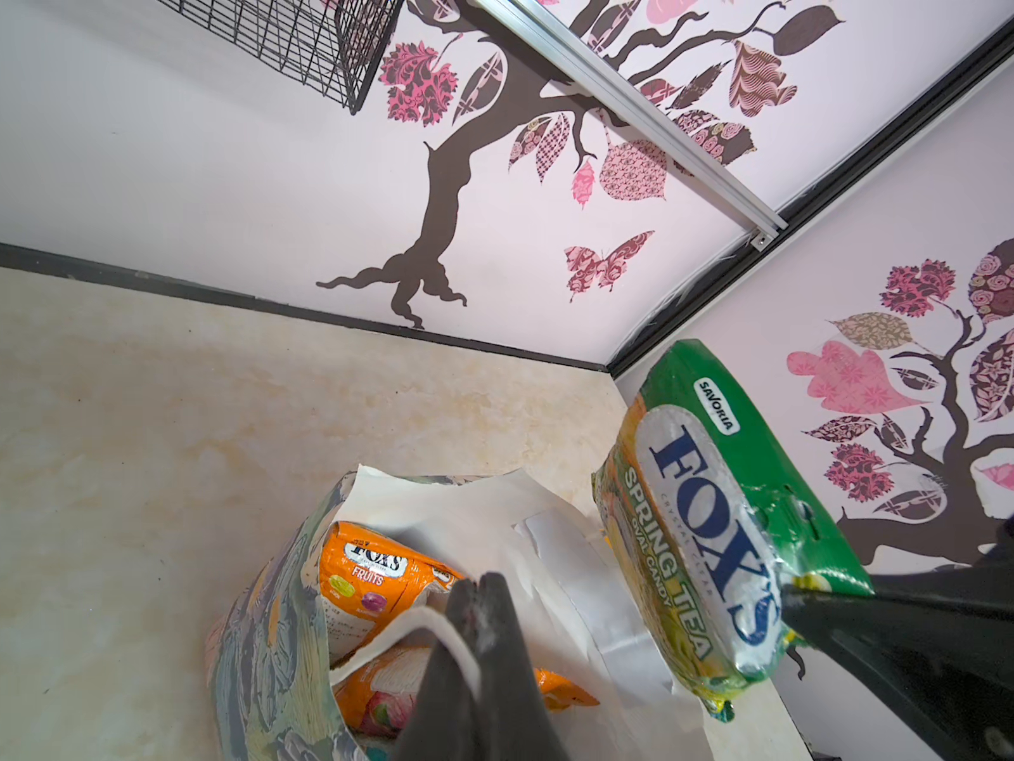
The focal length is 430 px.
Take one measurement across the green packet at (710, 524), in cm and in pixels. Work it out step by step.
Real span: about 8.6 cm
Edges: (627, 582), (793, 467)
Span in the image = sqrt((793 - 627)^2 + (582 - 467)^2) = 202 px
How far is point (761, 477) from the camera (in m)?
0.160
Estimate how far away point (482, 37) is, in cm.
43.9
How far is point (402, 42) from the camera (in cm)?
42.0
